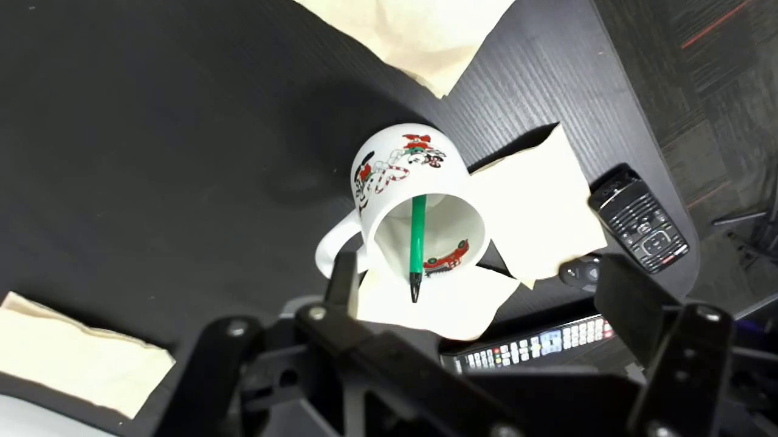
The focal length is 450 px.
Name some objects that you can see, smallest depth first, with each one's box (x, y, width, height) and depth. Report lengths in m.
1. white mug: [315, 123, 175, 158]; 0.320 m
2. beige paper napkin: [295, 0, 219, 98]; 0.342 m
3. green pen: [409, 195, 18, 108]; 0.351 m
4. small red toy car: [423, 239, 46, 38]; 0.354 m
5. black remote control: [588, 165, 101, 109]; 0.435 m
6. beige paper napkin: [470, 124, 137, 159]; 0.448 m
7. beige paper napkin: [0, 292, 175, 127]; 0.450 m
8. beige paper napkin: [348, 266, 172, 74]; 0.505 m

